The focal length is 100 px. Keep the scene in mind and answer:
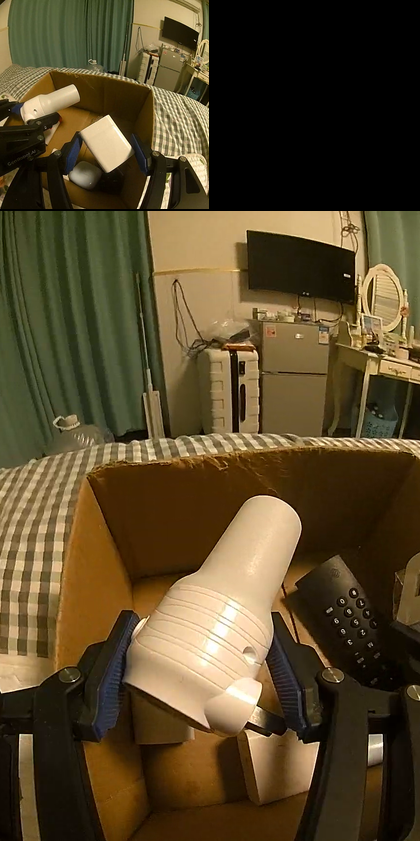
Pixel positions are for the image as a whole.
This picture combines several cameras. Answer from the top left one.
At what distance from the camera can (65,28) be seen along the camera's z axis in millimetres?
1100

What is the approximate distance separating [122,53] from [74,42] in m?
0.94

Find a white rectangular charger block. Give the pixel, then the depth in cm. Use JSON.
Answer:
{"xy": [107, 143], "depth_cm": 8.8}

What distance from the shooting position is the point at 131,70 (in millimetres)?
1902

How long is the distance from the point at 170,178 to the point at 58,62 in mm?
1611

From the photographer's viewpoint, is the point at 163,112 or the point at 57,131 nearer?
the point at 57,131

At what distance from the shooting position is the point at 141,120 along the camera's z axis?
0.17m

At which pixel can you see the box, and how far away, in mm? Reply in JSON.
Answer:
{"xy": [148, 112], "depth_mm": 136}

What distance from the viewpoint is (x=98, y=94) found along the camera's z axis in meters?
0.20

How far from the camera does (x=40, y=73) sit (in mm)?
406

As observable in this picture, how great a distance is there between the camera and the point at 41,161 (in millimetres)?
62

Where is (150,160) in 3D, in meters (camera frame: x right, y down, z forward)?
(0.038, 0.046, 0.065)

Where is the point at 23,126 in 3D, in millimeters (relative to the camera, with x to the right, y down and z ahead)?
(-84, 22, 76)

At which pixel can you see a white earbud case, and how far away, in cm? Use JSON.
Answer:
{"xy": [85, 175], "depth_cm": 12.2}

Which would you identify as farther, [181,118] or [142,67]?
[142,67]

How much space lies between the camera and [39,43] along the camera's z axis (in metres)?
0.85

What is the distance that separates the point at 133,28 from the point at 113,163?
78.70 inches

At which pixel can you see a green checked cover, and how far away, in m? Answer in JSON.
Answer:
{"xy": [184, 115], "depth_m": 0.235}

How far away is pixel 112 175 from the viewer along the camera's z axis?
0.448 ft

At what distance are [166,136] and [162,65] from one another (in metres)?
1.45

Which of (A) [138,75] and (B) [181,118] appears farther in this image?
(A) [138,75]
